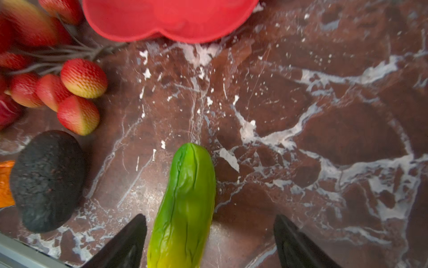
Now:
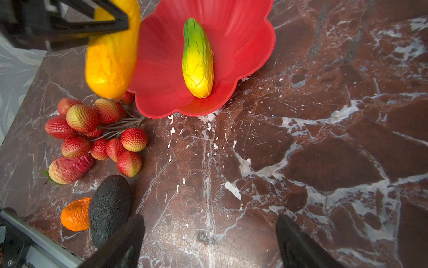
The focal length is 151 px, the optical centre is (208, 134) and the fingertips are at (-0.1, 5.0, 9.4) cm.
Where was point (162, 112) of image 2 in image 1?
[133, 31]
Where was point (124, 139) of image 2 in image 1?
[67, 76]
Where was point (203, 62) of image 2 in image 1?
out of view
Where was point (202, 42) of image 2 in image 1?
out of view
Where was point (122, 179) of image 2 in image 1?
[66, 137]
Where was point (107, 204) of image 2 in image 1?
[41, 173]
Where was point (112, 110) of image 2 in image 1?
[42, 24]
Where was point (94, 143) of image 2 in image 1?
[14, 78]
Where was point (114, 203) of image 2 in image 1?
[55, 171]
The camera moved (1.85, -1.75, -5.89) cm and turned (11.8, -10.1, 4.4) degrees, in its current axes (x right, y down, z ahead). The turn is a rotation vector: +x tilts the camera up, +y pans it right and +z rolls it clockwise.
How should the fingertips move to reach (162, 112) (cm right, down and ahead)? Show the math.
In image 1: (133, 31)
Lens distortion: small, but non-square pixels can throw off triangulation
Depth: about 21.9 cm
Right of the camera = (x - centre x) * depth / focal length = (162 - 208) * 21.9 / 151 = -6.7 cm
Down from the camera = (y - centre y) * depth / focal length = (112 - 134) * 21.9 / 151 = -3.2 cm
From the fingertips = (right, down, depth) - fingertips = (-6.7, -3.2, 21.9) - (-0.1, 5.0, 9.4) = (-6.6, -8.2, 12.5) cm
Between the fingers? no
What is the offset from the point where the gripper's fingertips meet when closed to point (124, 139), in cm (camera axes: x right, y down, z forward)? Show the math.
In image 1: (67, 76)
Lens distortion: small, but non-square pixels can throw off triangulation
Depth: about 23.0 cm
Right of the camera = (x - centre x) * depth / focal length = (124 - 208) * 23.0 / 151 = -12.8 cm
Down from the camera = (y - centre y) * depth / focal length = (139 - 134) * 23.0 / 151 = 0.8 cm
From the fingertips = (right, down, depth) - fingertips = (-12.8, 0.8, 23.0) - (-0.1, 5.0, 9.4) = (-12.7, -4.2, 13.6) cm
Between the fingers? no
